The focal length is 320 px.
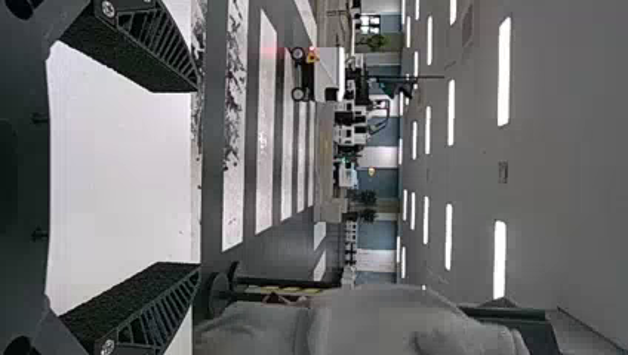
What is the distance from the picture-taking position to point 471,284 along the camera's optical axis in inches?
186.93

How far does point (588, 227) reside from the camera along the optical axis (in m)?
2.360

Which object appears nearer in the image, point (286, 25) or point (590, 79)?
point (590, 79)

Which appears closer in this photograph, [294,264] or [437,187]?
[294,264]

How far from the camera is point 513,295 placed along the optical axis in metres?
3.427

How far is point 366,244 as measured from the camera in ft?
42.535

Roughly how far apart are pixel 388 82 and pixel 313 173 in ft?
7.699

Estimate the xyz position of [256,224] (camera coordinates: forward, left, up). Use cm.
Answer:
(318.9, 61.5, -47.7)

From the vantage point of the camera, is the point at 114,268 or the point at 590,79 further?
the point at 590,79

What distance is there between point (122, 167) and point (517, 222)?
386.7cm

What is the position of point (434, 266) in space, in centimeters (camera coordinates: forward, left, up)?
(719.0, -259.1, -204.3)

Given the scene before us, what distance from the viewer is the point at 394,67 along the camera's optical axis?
38.033ft

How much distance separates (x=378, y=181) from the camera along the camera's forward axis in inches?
497.41

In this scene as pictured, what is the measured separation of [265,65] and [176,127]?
3008mm

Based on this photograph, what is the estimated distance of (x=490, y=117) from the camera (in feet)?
13.913

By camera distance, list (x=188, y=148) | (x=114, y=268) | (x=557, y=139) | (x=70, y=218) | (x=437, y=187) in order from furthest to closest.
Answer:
1. (x=437, y=187)
2. (x=557, y=139)
3. (x=188, y=148)
4. (x=114, y=268)
5. (x=70, y=218)

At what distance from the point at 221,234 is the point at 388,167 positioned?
10.601 metres

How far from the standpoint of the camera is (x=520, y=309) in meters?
1.435

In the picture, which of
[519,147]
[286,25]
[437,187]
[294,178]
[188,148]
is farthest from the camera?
[437,187]

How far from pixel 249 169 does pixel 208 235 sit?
90.5cm

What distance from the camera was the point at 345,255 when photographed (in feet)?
43.099

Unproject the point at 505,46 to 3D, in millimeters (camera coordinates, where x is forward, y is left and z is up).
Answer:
(3820, -2236, 1555)

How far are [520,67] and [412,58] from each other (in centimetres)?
809.4
